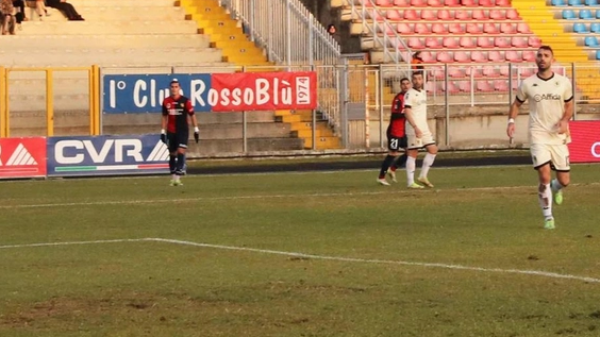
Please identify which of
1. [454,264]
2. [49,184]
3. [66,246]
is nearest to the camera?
[454,264]

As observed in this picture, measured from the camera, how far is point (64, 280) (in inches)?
543

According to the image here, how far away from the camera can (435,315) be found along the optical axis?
10972 mm

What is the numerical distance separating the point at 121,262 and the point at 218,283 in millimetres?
2273

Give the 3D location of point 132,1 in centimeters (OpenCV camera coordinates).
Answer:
(-448, -446, 4134)

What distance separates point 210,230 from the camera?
18.7 meters

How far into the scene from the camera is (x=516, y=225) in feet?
59.7

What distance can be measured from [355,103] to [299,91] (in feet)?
4.45

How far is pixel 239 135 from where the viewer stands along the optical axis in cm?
3584

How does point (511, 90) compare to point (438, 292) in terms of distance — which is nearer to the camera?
point (438, 292)

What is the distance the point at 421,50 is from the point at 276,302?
27164mm

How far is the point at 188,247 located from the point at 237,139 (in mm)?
19245

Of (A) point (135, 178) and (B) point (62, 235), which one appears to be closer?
(B) point (62, 235)

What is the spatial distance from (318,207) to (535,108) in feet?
13.0

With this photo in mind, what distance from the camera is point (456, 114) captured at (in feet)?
122

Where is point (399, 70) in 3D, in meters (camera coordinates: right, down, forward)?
(2.35, -2.31, 36.67)

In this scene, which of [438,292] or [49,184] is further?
[49,184]

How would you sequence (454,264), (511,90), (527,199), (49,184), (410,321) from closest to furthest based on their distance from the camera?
(410,321) < (454,264) < (527,199) < (49,184) < (511,90)

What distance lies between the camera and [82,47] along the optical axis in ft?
125

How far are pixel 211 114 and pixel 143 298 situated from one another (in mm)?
23493

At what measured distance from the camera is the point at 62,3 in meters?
39.3

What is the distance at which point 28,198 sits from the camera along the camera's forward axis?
84.1 ft

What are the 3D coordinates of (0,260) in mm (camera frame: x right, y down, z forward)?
(-3031, 935, 15744)
